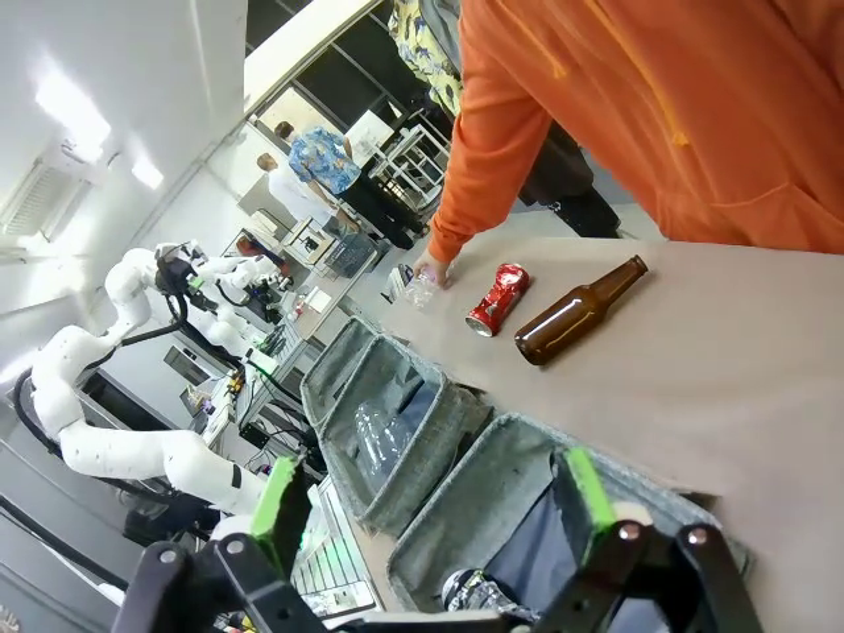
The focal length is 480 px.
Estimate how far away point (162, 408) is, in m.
5.378
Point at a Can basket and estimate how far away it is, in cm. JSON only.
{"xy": [528, 442], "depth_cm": 47.8}
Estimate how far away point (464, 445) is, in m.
0.575
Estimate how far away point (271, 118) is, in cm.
518.6
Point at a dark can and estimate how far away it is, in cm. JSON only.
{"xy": [482, 595], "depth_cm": 38.2}
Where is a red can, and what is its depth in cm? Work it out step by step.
Pixel: (497, 298)
Endpoints: (477, 331), (520, 266)
Size in pixels = sqrt((520 - 477)^2 + (331 - 266)^2) = 78 px
True size: about 12.7 cm
Distance = focal length * true size / size in pixels = 480 * 12.7 / 78 = 78.2 cm
